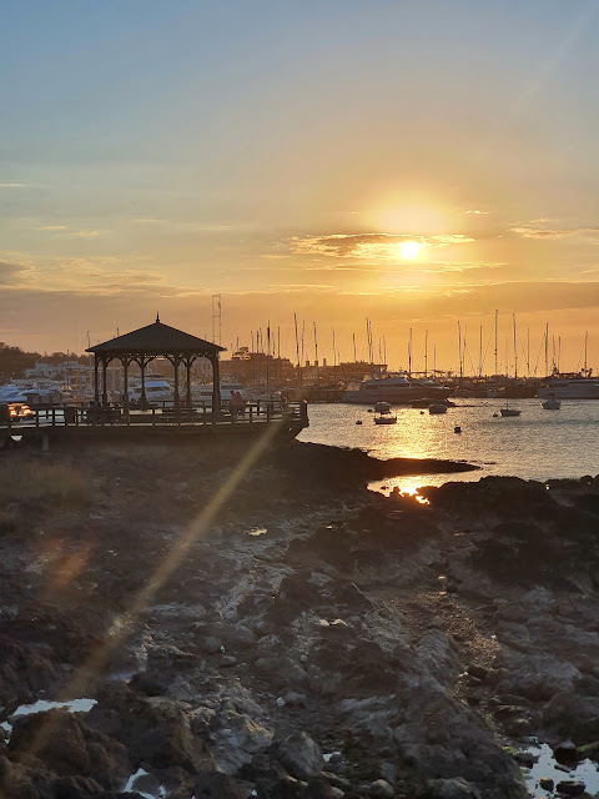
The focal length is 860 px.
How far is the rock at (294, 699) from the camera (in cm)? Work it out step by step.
Edge pixels: (283, 699), (306, 699)
Actual size ≈ 35.0 cm
Apparent size = 306 - 283 = 23 px
Depth = focal length · actual size / apparent size = 860 · 35.0 / 23 = 1308.7 cm
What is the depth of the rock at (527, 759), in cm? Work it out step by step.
Edge pixels: (513, 753), (536, 763)
Actual size ≈ 33.5 cm
Apparent size = √((536 - 513)² + (763 - 753)²) = 25 px
Depth = focal length · actual size / apparent size = 860 · 33.5 / 25 = 1152.4 cm
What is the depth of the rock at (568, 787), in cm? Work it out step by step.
Edge pixels: (556, 785), (584, 792)
Actual size ≈ 37.1 cm
Apparent size = √((584 - 556)² + (792 - 785)²) = 29 px
Depth = focal length · actual size / apparent size = 860 · 37.1 / 29 = 1100.2 cm
